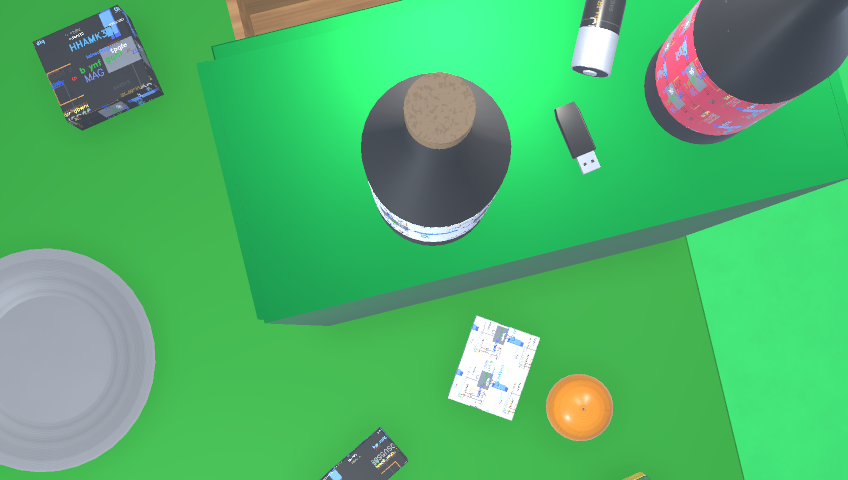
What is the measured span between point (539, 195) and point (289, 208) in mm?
162

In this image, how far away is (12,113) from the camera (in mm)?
1442

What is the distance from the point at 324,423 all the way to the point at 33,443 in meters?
0.318

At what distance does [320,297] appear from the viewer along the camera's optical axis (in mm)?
828

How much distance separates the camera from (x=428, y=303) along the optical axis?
4.688 feet

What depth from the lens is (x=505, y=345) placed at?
140.4 cm

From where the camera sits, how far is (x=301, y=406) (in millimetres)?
1420

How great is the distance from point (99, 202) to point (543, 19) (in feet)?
2.451

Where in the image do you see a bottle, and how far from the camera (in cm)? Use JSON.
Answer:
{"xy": [435, 156], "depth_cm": 57.2}

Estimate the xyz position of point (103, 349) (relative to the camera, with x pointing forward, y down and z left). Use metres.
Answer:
(1.420, 0.121, 0.355)

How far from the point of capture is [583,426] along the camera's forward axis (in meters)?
1.358

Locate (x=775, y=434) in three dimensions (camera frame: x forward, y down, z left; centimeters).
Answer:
(218.8, 33.2, -59.9)

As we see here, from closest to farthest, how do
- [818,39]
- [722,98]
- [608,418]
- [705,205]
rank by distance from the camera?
[818,39]
[722,98]
[705,205]
[608,418]

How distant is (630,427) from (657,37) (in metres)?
0.676

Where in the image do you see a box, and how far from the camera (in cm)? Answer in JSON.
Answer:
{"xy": [493, 367], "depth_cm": 140.2}

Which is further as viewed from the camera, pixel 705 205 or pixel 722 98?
pixel 705 205

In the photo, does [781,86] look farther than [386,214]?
No

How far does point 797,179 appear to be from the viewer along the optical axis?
0.834 m

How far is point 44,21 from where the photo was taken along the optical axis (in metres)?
1.449
